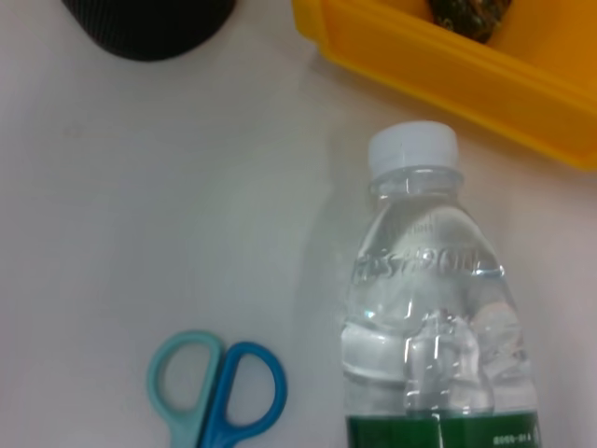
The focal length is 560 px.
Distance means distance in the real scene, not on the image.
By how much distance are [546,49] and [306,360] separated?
0.528ft

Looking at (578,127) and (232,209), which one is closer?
(578,127)

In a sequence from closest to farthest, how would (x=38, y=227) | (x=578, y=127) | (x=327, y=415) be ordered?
1. (x=578, y=127)
2. (x=327, y=415)
3. (x=38, y=227)

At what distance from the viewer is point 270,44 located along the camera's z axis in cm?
25.8

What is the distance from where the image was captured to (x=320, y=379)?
215mm

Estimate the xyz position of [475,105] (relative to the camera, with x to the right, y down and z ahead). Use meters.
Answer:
(0.060, -0.042, 0.200)

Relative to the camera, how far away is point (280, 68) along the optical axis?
0.254 m

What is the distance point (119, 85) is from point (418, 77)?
0.449ft

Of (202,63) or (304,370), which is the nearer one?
(304,370)

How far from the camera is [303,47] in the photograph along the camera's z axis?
0.256m

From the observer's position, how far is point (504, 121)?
0.657ft

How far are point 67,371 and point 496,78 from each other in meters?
0.191

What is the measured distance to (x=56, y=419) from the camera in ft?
0.720

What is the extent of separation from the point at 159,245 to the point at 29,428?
0.085 metres

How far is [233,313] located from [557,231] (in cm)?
13.1

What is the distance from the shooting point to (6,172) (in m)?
0.251

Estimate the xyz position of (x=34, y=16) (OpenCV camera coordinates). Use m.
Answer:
(-0.129, -0.100, 0.273)

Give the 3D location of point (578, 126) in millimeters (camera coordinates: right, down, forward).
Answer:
(88, -32, 184)

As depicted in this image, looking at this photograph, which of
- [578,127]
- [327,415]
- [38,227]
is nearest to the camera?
[578,127]

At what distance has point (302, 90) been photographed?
9.83 inches

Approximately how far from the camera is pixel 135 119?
253mm

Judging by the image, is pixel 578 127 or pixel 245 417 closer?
pixel 578 127

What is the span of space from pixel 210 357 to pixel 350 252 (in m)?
0.068
